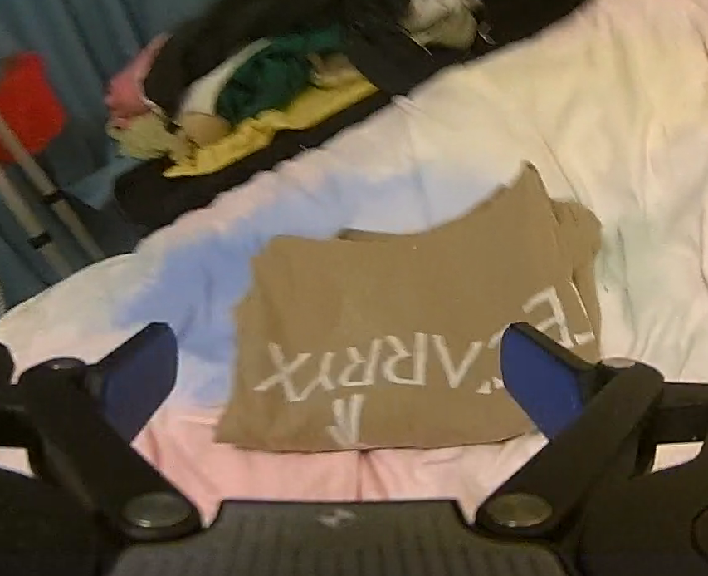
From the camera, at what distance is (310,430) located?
40.5 centimetres

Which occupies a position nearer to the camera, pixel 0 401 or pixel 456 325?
pixel 0 401

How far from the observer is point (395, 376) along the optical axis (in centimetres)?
40.2

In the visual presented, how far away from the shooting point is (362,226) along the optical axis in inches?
21.62

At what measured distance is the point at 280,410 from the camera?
422 mm

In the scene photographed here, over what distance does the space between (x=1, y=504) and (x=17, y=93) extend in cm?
129.7

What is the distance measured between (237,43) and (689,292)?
102.5 cm

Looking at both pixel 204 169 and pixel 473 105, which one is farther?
pixel 204 169

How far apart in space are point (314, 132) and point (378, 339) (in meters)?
0.787

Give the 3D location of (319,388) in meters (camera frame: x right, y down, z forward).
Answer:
(-0.024, 0.069, 0.420)

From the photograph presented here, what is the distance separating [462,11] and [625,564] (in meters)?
1.254

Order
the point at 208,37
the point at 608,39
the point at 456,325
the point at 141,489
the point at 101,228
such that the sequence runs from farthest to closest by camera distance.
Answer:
the point at 101,228 > the point at 208,37 > the point at 608,39 > the point at 456,325 > the point at 141,489

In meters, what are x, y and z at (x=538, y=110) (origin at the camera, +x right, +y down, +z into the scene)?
(0.180, -0.168, 0.562)

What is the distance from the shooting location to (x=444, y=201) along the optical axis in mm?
528

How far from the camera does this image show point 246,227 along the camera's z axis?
62.4 centimetres

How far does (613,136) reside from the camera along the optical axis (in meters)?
0.492

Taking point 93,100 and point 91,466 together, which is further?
point 93,100

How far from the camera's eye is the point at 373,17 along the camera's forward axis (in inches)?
44.75

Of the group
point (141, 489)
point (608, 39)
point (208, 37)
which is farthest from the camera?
point (208, 37)

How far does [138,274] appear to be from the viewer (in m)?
0.642

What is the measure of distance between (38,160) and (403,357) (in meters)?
1.251

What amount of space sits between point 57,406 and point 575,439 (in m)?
0.070

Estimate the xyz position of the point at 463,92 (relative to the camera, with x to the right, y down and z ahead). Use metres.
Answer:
(0.121, -0.211, 0.642)
